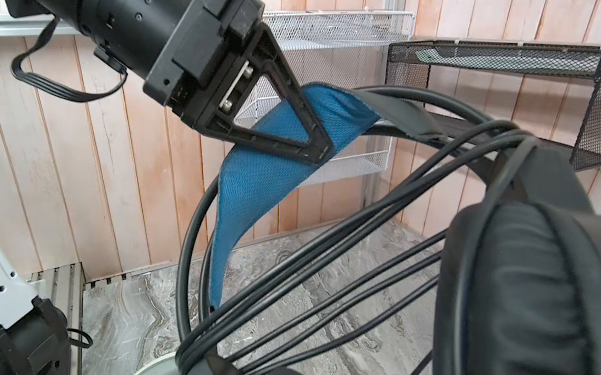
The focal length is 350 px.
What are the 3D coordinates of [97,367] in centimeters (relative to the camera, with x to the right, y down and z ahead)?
(-29.5, 24.6, 46.9)

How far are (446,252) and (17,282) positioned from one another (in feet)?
1.407

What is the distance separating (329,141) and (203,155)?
0.571 metres

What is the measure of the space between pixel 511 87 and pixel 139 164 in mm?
699

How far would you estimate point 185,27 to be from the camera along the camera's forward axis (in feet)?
0.526

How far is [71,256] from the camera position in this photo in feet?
2.192

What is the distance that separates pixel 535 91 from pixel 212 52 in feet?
2.136

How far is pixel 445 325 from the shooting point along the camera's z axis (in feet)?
0.347

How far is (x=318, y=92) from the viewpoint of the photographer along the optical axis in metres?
0.214

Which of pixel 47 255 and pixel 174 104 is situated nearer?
pixel 174 104

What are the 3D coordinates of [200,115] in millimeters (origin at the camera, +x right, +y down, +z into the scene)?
(-54, -35, 181)

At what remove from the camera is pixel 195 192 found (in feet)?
2.499

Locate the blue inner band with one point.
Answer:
[260, 183]

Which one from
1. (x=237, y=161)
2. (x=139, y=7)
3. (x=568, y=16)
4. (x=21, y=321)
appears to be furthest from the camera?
(x=568, y=16)

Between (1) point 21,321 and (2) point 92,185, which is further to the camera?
(2) point 92,185

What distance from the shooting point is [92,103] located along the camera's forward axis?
606 mm

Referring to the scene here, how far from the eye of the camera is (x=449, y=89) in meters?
0.779

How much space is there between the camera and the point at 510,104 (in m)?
0.688
